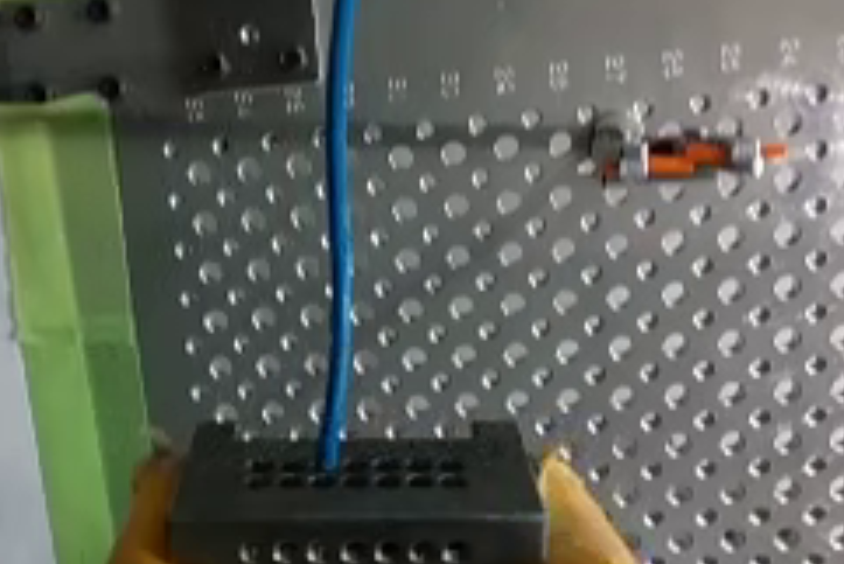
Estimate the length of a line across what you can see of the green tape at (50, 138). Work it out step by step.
Actual size ≈ 4.9 cm
Edges: (24, 357), (135, 340)
Size in the image = √((135 - 24)² + (357 - 340)²) = 112 px
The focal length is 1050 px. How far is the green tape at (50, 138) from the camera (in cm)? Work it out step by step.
Distance from the camera = focal length · actual size / size in the image = 1050 · 4.9 / 112 = 45.9 cm
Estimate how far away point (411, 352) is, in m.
0.422
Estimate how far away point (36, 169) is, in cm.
42.4
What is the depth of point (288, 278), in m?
0.420
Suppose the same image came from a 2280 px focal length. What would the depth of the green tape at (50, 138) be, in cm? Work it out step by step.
Distance from the camera = focal length · actual size / size in the image = 2280 · 4.9 / 112 = 99.8 cm
